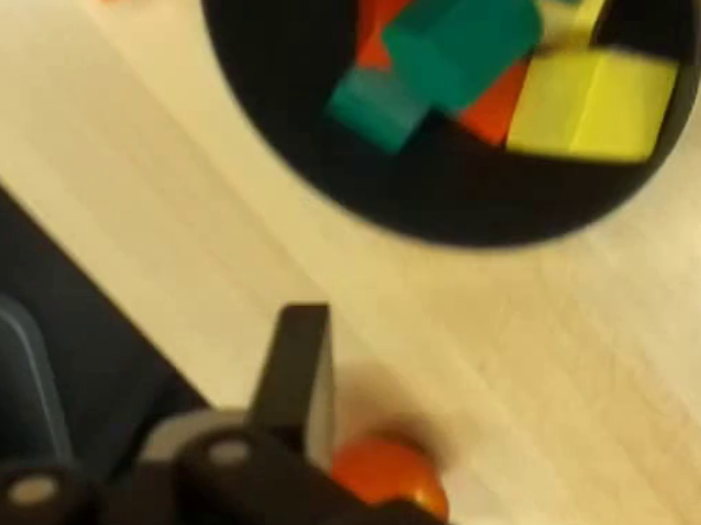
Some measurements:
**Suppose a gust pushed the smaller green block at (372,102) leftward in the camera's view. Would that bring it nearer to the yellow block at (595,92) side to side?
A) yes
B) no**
B

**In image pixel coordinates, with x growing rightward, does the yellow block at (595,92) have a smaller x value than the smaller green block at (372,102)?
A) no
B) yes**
A

